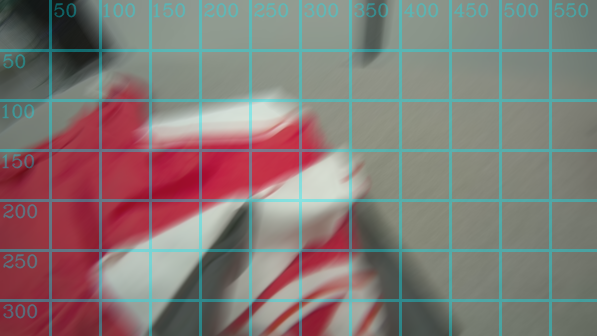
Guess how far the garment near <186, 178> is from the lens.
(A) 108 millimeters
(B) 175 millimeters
B
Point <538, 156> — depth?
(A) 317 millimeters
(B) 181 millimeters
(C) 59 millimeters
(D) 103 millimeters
B
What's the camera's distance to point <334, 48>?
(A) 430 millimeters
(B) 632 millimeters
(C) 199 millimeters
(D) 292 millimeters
B
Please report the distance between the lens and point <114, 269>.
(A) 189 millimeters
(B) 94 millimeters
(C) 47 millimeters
B
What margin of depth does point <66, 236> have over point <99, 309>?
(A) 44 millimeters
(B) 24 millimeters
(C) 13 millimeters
A
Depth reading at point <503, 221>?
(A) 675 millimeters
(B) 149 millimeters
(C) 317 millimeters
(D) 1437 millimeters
B
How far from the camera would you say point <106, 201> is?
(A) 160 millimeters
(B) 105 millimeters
A
